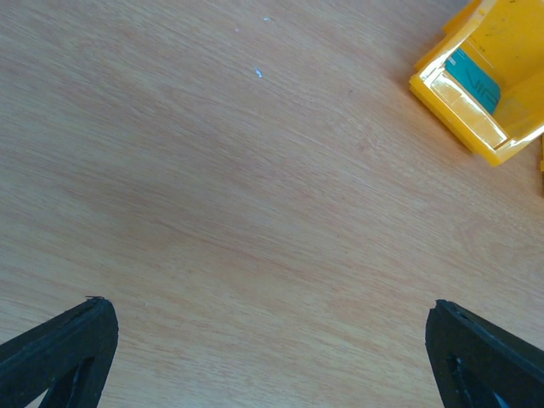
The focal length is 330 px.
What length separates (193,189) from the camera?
228mm

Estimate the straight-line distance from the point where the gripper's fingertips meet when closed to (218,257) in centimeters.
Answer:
13.0

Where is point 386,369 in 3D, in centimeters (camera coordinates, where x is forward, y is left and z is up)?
(24.3, -8.6, -12.3)

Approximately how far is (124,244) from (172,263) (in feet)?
0.10

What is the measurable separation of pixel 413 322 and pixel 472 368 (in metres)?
0.21

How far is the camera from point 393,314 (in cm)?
25.8

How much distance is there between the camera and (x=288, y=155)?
264mm

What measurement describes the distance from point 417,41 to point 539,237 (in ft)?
0.82

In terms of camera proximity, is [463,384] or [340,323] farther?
[340,323]

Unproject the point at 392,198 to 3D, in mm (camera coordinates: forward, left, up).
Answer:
(292, -108, 3)

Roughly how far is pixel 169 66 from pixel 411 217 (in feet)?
0.77

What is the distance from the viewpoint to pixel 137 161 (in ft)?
0.72

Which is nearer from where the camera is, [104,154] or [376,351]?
[104,154]

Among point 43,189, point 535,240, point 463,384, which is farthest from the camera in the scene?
point 535,240

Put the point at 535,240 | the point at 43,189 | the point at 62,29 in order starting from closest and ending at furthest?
the point at 43,189, the point at 62,29, the point at 535,240

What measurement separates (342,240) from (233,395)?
5.22 inches

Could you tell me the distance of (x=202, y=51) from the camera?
26.2 centimetres

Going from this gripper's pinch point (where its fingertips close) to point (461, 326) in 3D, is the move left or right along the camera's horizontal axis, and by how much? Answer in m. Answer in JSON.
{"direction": "right", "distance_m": 0.044}

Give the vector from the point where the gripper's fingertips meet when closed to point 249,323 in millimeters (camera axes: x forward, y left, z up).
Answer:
(121, 14, -45)

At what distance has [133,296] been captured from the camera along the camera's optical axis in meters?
0.20

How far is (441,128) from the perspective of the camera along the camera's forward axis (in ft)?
1.13

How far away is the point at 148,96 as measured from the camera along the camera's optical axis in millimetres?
235

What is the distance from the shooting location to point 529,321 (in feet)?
1.02

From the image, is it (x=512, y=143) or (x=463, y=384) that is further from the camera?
(x=512, y=143)

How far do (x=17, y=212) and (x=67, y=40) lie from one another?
122mm

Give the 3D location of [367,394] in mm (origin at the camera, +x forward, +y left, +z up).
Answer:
(232, -69, -136)

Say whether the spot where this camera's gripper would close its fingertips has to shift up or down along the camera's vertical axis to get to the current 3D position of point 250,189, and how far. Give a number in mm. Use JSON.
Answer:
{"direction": "up", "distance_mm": 42}
